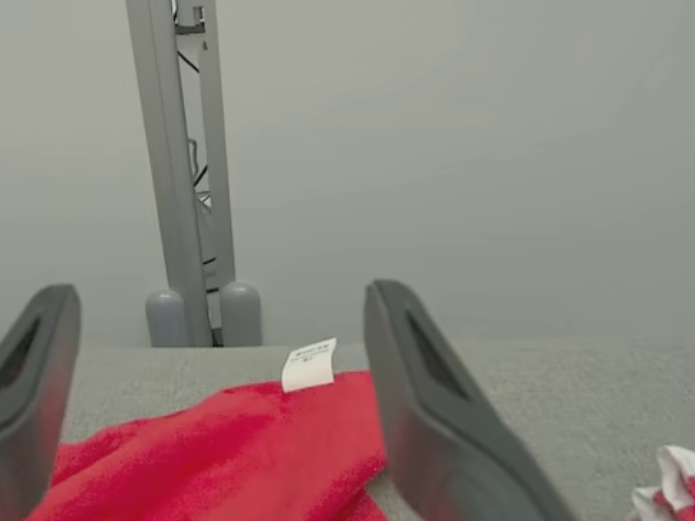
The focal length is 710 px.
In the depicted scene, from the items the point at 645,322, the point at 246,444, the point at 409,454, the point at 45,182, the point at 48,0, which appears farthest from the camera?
the point at 645,322

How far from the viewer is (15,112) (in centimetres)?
55.1

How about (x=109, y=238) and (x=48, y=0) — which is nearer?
(x=48, y=0)

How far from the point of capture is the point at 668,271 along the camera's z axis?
2.279 ft

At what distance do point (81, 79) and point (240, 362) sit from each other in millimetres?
302

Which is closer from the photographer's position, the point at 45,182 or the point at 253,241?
the point at 45,182

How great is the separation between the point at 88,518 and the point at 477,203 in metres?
0.461

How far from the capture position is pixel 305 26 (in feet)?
1.814

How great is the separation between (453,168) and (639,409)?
30.9 cm

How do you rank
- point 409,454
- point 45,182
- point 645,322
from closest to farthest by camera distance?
point 409,454 < point 45,182 < point 645,322

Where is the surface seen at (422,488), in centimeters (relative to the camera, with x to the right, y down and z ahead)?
(0.8, 2.7, 8.9)

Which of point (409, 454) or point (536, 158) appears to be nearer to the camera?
point (409, 454)

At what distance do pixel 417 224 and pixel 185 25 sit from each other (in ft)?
0.877

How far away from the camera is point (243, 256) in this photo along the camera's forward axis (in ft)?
2.160

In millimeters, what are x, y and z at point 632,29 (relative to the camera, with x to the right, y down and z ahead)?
(215, -178, 575)

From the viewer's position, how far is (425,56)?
0.574m

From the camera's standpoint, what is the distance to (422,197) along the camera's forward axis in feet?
2.097

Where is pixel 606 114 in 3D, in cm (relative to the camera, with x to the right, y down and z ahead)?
(20.5, -11.9, 61.0)

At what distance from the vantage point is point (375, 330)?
10.2 centimetres

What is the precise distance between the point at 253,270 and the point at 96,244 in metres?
0.148

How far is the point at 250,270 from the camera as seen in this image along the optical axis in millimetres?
668

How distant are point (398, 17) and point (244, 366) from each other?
316mm

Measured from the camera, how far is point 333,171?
0.620 metres
